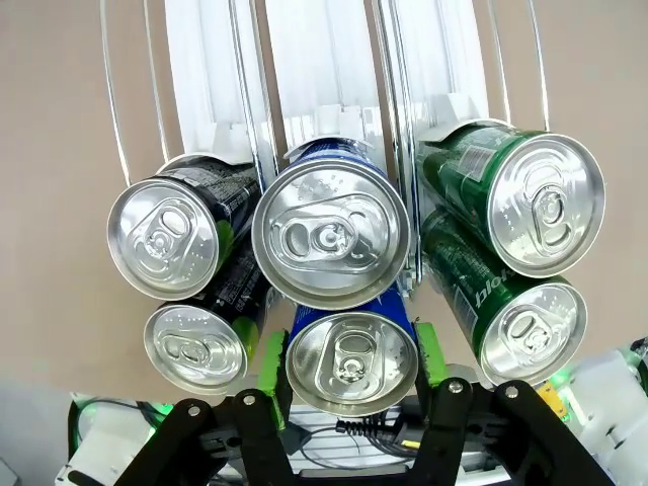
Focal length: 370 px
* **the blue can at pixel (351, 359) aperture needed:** 47 mm
